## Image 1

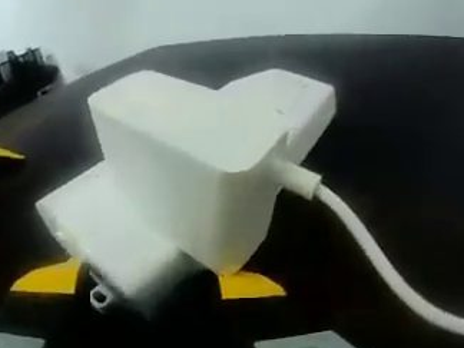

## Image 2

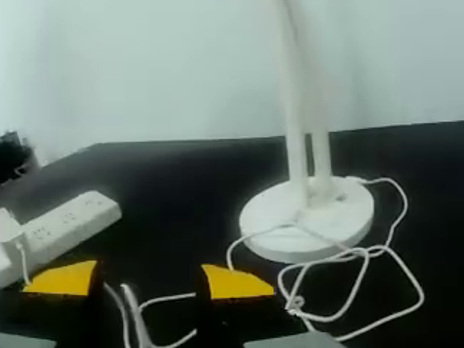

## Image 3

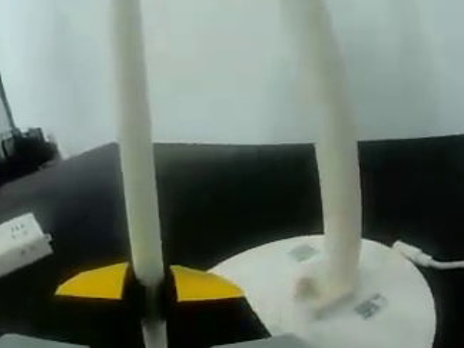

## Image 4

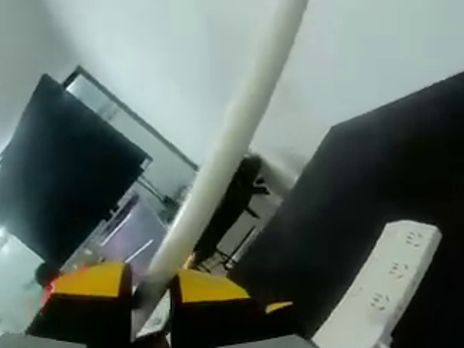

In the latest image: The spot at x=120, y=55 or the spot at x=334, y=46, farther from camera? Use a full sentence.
Looking at the spot at x=120, y=55 and the spot at x=334, y=46, the one further back is the spot at x=120, y=55.
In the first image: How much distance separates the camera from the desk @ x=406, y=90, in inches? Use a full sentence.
The photo places the desk @ x=406, y=90 at a depth of 9.5 in.
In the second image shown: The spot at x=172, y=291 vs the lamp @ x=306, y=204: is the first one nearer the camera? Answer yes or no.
yes
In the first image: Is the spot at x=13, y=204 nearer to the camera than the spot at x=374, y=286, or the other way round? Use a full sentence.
Looking at the spot at x=374, y=286 and the spot at x=13, y=204, what sits nearer the lens is the spot at x=374, y=286.
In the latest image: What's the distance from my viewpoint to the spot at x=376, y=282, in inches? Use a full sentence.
Judging by eye, the spot at x=376, y=282 is 13.7 in from the camera.
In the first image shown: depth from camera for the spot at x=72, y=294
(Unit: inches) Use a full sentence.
The spot at x=72, y=294 has a depth from the camera of 3.3 in.
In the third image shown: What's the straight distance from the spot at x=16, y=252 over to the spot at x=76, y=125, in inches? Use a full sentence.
A straight line from the spot at x=16, y=252 to the spot at x=76, y=125 would be 34.7 in long.
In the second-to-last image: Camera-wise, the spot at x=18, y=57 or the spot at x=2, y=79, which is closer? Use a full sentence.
The nearer to the camera, of the spot at x=18, y=57 and the spot at x=2, y=79, is the spot at x=18, y=57.
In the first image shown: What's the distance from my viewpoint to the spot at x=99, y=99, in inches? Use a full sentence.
In camera coordinates, the spot at x=99, y=99 has a depth of 4.0 in.
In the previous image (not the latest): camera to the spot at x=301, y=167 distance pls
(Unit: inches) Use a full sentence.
The photo places the spot at x=301, y=167 at a depth of 14.1 in.
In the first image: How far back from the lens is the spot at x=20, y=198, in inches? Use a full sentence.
The distance between the camera and the spot at x=20, y=198 comes out to 7.8 in.
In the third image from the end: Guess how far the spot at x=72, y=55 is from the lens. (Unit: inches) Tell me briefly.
The depth of the spot at x=72, y=55 is 32.9 in.
